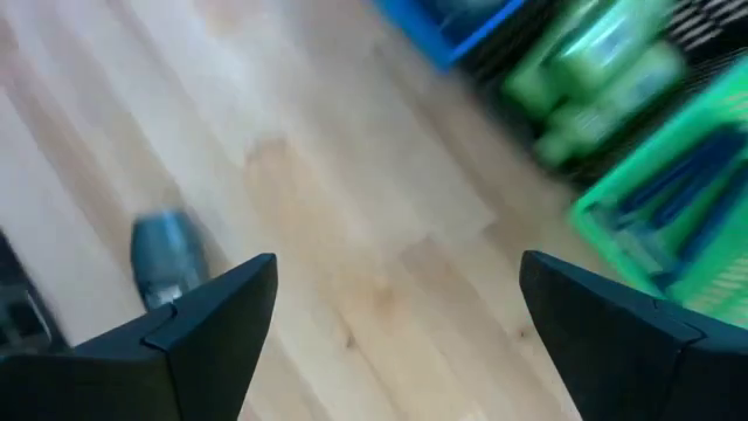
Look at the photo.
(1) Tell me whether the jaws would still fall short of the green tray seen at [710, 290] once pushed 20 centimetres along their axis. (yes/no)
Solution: No.
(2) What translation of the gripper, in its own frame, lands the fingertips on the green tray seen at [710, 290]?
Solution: 20.2 centimetres to the right; 7.5 centimetres down; 11.0 centimetres forward.
